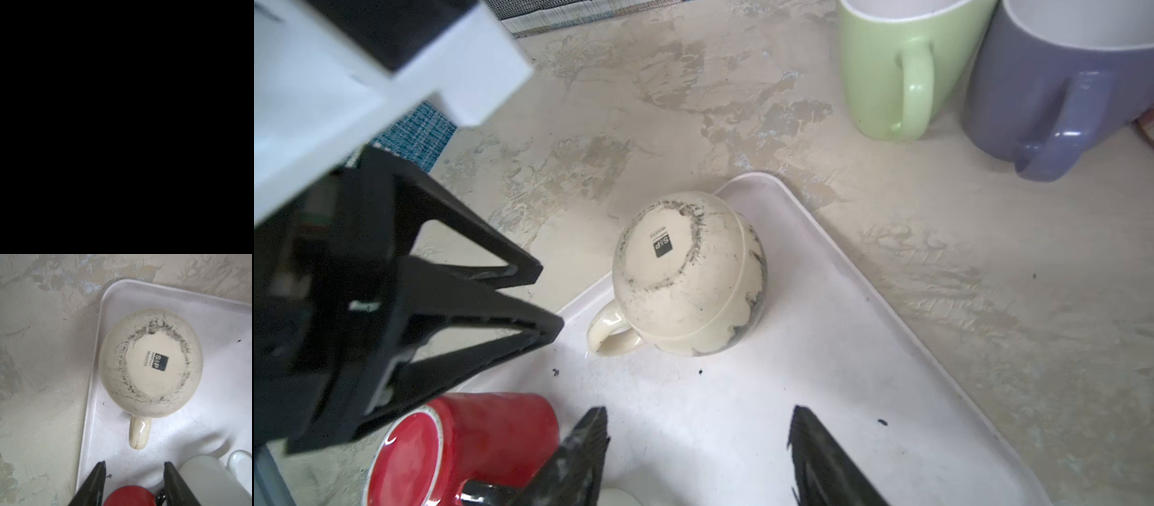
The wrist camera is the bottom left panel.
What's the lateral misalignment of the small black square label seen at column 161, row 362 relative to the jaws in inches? 0.8 inches to the right.
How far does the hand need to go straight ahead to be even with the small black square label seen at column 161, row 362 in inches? 1.5 inches.
